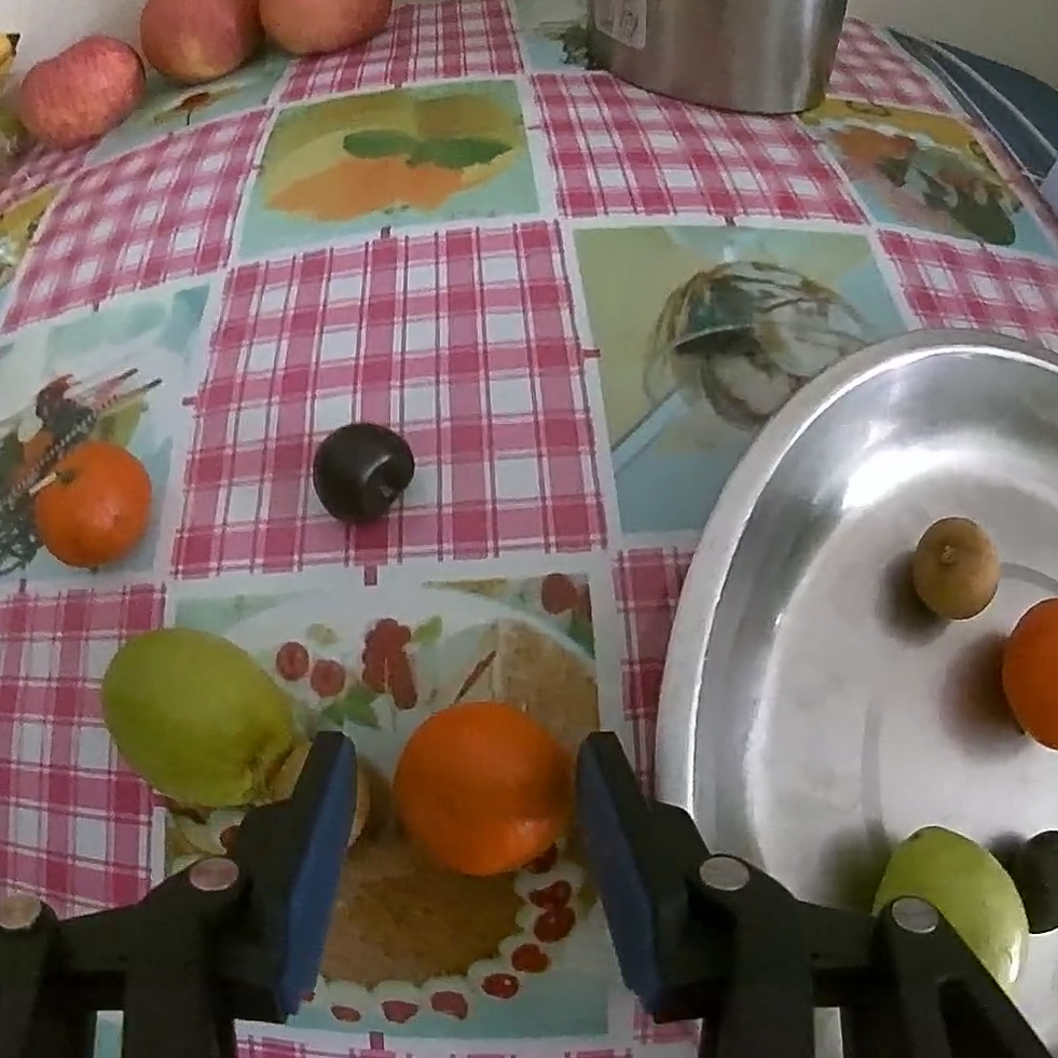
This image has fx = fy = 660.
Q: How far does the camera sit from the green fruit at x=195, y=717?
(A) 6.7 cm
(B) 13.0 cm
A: B
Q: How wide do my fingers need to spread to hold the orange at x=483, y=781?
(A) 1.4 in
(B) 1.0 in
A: A
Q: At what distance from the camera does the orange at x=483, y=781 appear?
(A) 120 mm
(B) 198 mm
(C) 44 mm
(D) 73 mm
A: A
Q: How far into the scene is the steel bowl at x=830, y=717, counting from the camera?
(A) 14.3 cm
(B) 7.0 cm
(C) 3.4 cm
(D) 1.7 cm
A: A
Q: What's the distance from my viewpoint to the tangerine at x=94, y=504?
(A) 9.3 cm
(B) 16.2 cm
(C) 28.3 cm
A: B
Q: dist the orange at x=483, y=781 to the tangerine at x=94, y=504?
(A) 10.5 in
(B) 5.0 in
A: B
